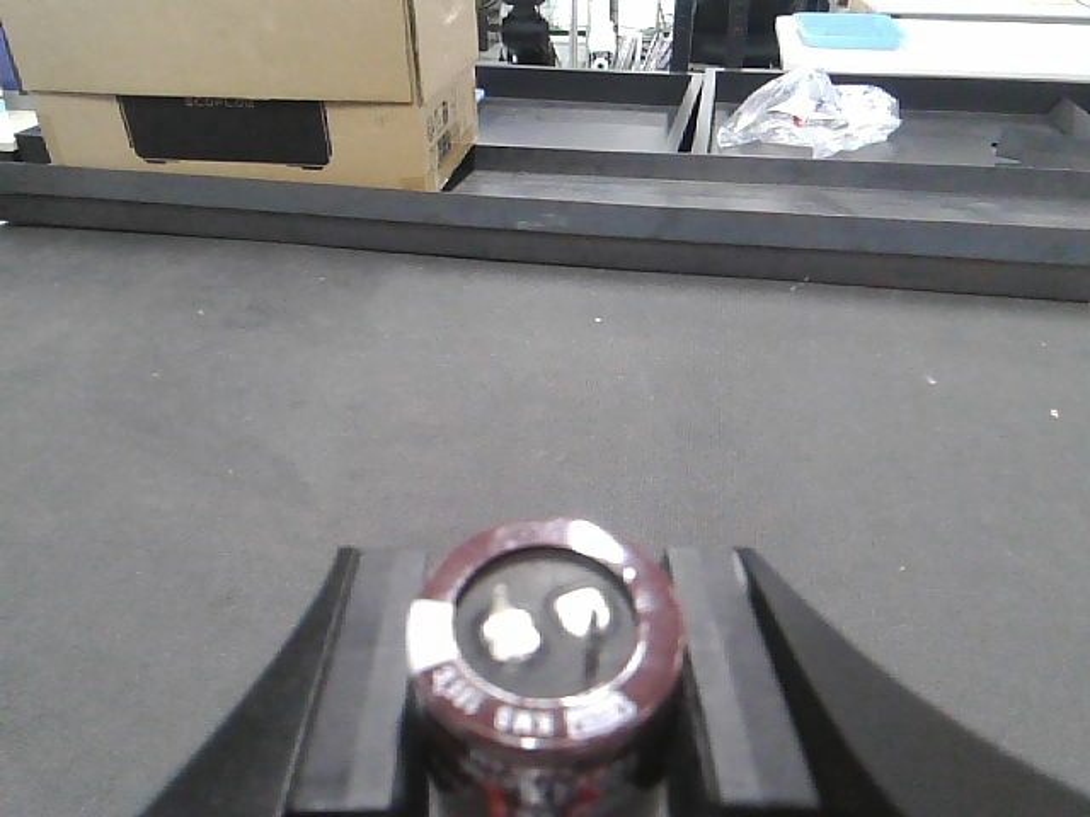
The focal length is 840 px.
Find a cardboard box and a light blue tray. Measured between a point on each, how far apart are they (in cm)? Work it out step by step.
Cardboard box: at (240, 77), depth ≈ 87.4 cm
Light blue tray: at (847, 31), depth ≈ 212.4 cm
Offset in the image plane ≈ 121.2 cm
Depth offset = 212.4 - 87.4 = 125.0 cm
Total distance = √(offset in the image plane² + depth offset²) = √(121.2² + 125.0²) = 174.1 cm
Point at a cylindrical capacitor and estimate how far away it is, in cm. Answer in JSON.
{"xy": [545, 654], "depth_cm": 9.0}
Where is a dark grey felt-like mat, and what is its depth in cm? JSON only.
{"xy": [545, 392], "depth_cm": 73.9}
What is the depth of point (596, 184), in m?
1.144
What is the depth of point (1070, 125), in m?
1.519
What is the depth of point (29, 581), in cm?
55.6
